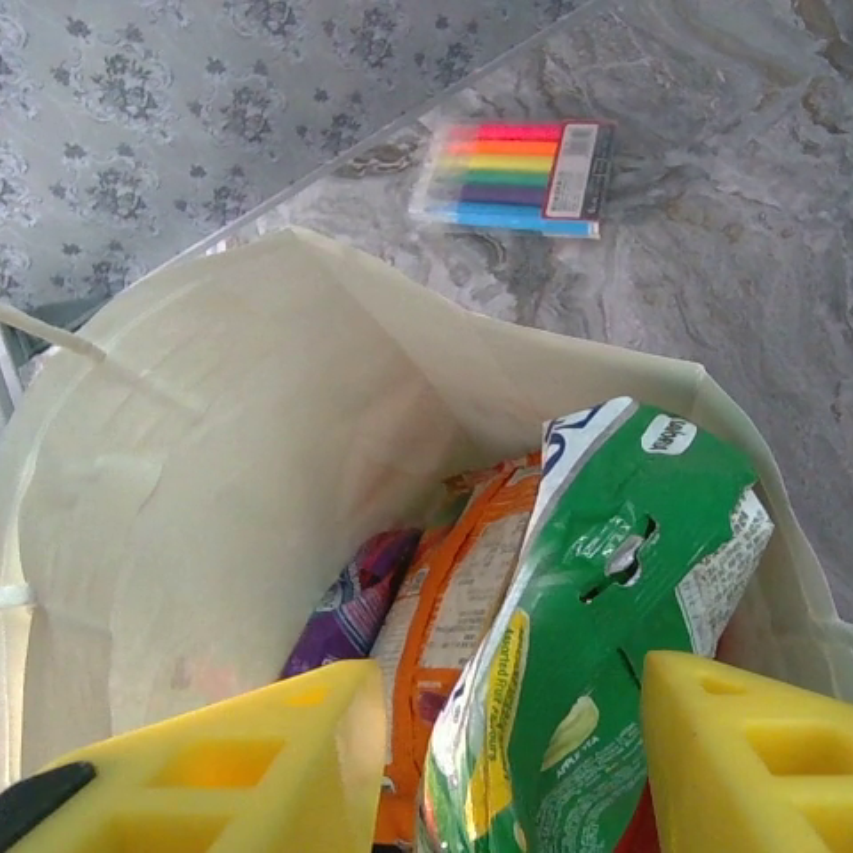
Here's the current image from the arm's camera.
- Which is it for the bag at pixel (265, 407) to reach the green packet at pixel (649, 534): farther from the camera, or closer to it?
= closer
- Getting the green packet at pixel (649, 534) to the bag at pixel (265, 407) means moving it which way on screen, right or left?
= left
